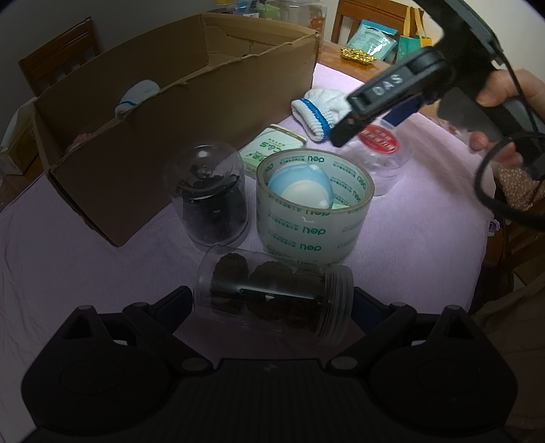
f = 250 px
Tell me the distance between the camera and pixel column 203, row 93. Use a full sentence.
Measured from the camera, pixel column 203, row 93 is 16.6 cm away.

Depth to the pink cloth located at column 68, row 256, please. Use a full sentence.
The camera sees the pink cloth located at column 68, row 256 at a depth of 18.4 cm.

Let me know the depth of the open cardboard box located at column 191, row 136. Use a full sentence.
The photo places the open cardboard box located at column 191, row 136 at a depth of 18.6 cm.

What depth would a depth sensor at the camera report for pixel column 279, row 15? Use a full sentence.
The photo places pixel column 279, row 15 at a depth of 31.3 cm.

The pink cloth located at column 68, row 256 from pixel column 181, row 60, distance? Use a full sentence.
The estimated distance from pixel column 181, row 60 to the pink cloth located at column 68, row 256 is 31.5 cm.

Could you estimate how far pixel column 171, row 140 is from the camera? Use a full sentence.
Measured from the camera, pixel column 171, row 140 is 17.4 cm away.

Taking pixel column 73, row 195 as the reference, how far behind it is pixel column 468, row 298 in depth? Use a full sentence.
Along the optical axis, pixel column 468, row 298 is offset behind pixel column 73, row 195 by 2.9 cm.

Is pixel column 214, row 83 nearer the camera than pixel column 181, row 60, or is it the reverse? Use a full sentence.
When pixel column 214, row 83 and pixel column 181, row 60 are compared by distance to the camera, the closer is pixel column 214, row 83.

